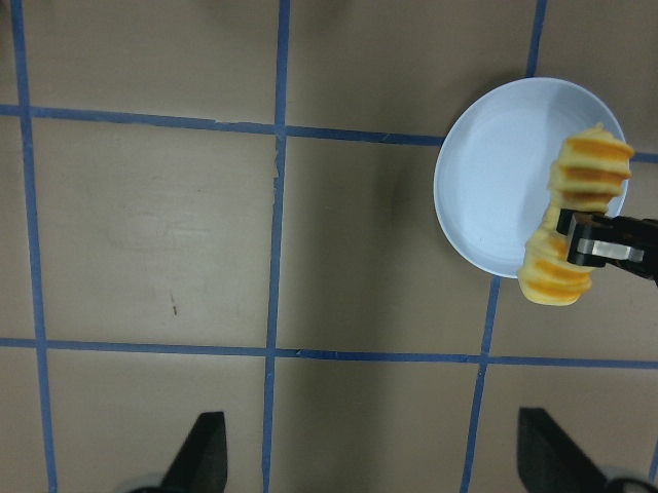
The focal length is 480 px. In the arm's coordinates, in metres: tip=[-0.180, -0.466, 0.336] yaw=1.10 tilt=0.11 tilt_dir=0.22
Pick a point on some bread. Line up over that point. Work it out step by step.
Bread: pixel (556, 275)
Spot straight below the gripper: (322, 239)
Error right in the picture ≈ 0.169 m
Error up in the picture ≈ -0.005 m
Picture right, in the arm's axes = (cos(yaw), sin(yaw)) = (cos(1.10), sin(1.10)) = (0.454, 0.891)
Picture up, in the arm's axes = (-sin(yaw), cos(yaw)) = (-0.891, 0.454)
Move = error right · picture right + error up · picture up = 0.169 · (0.454, 0.891) + (-0.005) · (-0.891, 0.454) = (0.081, 0.148) m
Target = tip + move = (-0.180, -0.466) + (0.081, 0.148) = (-0.099, -0.318) m
Distance to move = √(0.081² + 0.148²) = 0.169 m
Already lined up (within 0.02 m)? 0.169 ≥ 0.02, so no
